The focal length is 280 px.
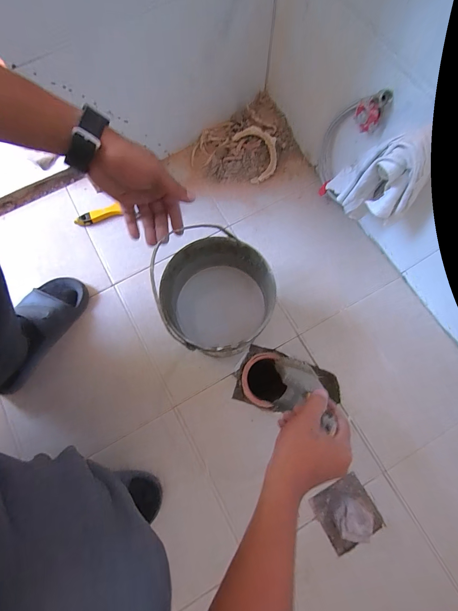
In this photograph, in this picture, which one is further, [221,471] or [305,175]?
[305,175]

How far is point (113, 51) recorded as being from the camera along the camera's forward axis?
0.562 metres

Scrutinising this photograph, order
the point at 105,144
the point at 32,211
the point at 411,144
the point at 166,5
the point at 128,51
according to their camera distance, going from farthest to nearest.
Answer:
the point at 32,211
the point at 128,51
the point at 166,5
the point at 411,144
the point at 105,144

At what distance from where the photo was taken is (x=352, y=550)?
0.514 meters

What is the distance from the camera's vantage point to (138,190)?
36.0 cm

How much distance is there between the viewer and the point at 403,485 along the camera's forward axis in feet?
1.762

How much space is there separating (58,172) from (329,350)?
77.9 cm

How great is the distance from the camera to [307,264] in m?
0.636

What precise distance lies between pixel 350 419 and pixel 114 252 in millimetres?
626

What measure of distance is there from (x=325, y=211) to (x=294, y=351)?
347 mm

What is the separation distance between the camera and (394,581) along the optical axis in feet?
1.627

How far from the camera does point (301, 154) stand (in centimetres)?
70.9

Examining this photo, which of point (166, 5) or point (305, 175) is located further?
point (305, 175)

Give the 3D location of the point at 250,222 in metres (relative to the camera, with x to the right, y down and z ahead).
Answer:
(0.051, -0.199, 0.671)

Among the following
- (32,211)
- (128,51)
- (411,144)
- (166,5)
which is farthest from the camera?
(32,211)

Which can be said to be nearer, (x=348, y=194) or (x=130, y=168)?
(x=130, y=168)

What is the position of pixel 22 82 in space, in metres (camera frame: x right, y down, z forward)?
(-0.201, -0.217, 0.272)

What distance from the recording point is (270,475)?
317 millimetres

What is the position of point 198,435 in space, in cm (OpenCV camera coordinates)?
(-6.0, 25.8, 55.5)

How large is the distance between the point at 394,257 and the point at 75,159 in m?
0.631

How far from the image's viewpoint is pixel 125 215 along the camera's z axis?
401 mm

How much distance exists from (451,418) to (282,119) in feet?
2.581

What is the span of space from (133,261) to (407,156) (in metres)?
0.545
